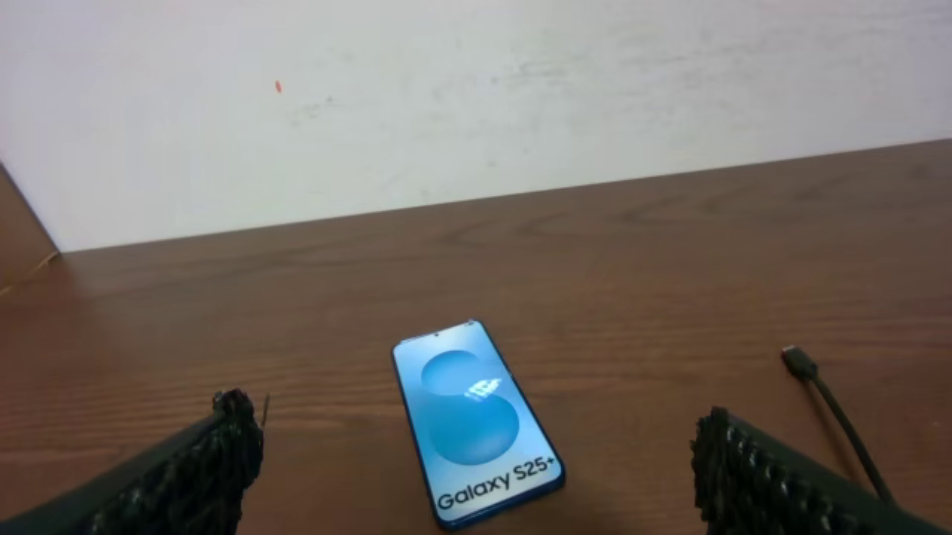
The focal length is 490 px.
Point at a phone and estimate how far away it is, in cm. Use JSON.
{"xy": [491, 461], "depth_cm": 27.2}
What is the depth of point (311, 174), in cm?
58.9
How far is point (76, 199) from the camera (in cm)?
58.6
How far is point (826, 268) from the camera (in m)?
0.405
